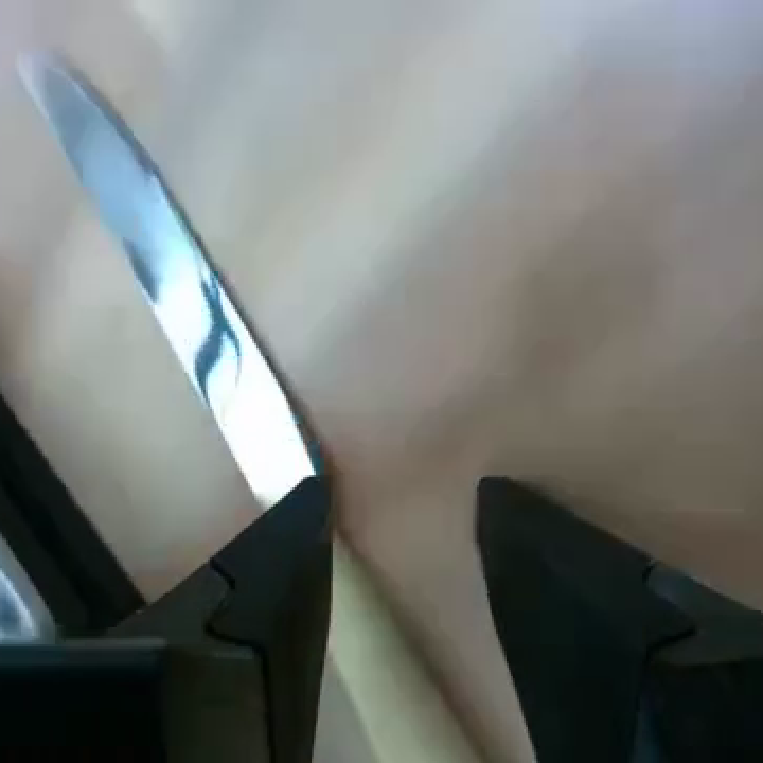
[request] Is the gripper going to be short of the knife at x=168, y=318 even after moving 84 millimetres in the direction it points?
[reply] nope
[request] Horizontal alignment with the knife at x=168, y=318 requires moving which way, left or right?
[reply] left
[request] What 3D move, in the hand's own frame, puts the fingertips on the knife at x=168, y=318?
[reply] left by 45 millimetres; up by 21 millimetres; forward by 38 millimetres
